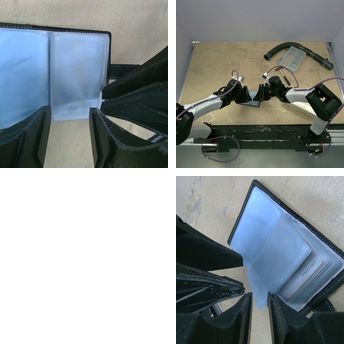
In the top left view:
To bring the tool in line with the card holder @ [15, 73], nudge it left.
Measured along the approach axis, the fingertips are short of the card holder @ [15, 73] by 2.2 centimetres.
